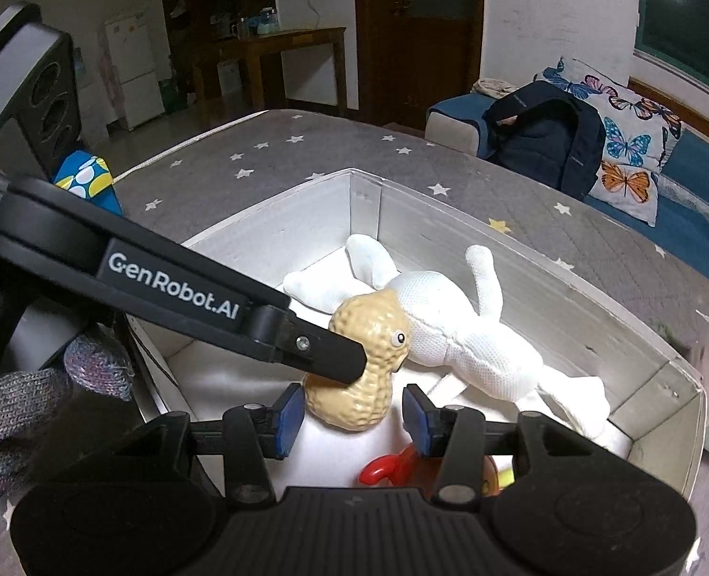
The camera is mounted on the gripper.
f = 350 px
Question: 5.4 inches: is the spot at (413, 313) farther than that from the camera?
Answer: yes

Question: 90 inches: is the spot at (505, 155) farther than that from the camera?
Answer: no

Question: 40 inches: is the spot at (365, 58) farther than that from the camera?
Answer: yes

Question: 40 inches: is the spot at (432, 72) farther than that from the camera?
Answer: yes

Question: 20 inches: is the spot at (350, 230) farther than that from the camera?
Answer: no

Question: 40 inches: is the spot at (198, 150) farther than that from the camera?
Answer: no

